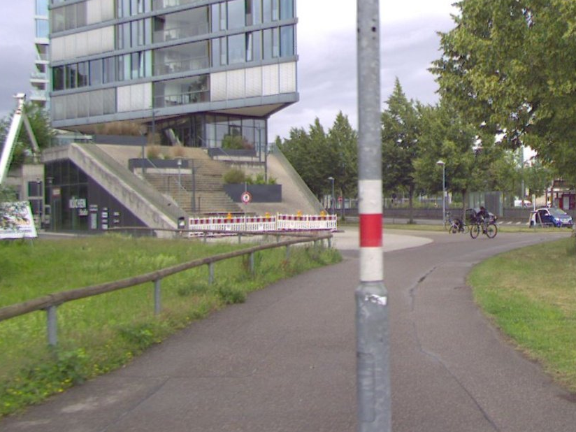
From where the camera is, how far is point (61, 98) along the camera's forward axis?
2911 inches

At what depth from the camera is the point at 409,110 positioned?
208 ft

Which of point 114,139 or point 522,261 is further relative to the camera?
point 114,139

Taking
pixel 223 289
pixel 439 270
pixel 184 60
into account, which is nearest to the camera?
pixel 223 289

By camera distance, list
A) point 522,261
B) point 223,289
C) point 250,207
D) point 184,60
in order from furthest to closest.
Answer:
1. point 184,60
2. point 250,207
3. point 522,261
4. point 223,289

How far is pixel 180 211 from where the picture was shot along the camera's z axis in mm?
42648

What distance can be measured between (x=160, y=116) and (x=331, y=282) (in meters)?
55.1

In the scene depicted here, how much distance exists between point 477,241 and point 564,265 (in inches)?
527

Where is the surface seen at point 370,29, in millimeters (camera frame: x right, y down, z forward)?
(378, -819, 3142)

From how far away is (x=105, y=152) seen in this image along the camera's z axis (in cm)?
5256

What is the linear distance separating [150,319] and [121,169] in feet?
138

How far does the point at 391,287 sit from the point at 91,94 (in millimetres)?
62861

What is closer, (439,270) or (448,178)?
(439,270)

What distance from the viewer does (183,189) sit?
1847 inches

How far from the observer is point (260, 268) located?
15557 mm

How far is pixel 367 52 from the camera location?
123 inches

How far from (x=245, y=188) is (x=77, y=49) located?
34274 millimetres

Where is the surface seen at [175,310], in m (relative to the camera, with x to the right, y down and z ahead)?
(-1.45, 1.18, 9.39)

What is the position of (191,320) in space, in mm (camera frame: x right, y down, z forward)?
(-1256, 1340, 9539)

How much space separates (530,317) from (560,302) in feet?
5.10

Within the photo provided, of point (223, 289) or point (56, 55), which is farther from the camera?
point (56, 55)

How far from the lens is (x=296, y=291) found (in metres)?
12.5

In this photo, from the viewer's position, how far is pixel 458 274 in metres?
15.2
